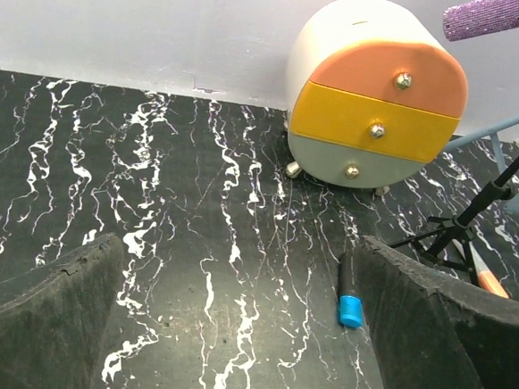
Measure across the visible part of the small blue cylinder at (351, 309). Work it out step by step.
True size ≈ 3.6 cm
Endpoints: (351, 296), (351, 327)
Size in the image = 327 - 296 = 31 px
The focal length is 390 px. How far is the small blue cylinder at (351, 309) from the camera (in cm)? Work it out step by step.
Depth = focal length * true size / size in the image = 390 * 3.6 / 31 = 45.3 cm
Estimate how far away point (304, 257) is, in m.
0.517
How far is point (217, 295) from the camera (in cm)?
44.8
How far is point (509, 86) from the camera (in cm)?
83.1
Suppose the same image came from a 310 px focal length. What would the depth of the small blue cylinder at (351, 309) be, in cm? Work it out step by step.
Depth = focal length * true size / size in the image = 310 * 3.6 / 31 = 36.0 cm
